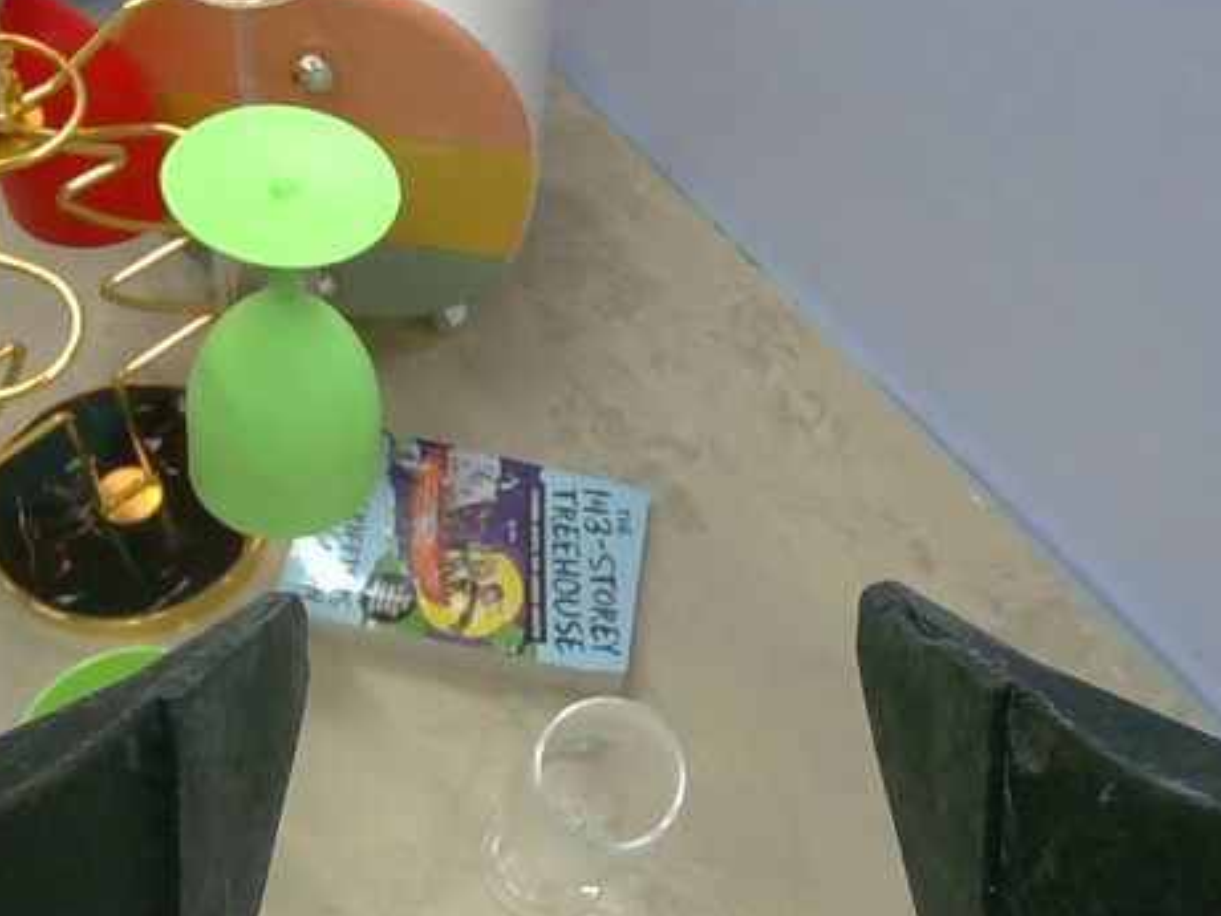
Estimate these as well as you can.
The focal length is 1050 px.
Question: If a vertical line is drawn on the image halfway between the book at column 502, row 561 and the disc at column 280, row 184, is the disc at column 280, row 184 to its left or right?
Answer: Left

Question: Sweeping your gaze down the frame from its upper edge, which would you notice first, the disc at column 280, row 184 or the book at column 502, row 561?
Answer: The disc

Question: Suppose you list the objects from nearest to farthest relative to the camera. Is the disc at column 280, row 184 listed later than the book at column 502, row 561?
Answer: No

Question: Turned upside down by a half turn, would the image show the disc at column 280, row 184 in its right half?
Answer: Yes

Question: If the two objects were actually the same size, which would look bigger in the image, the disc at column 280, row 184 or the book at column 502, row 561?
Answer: The disc

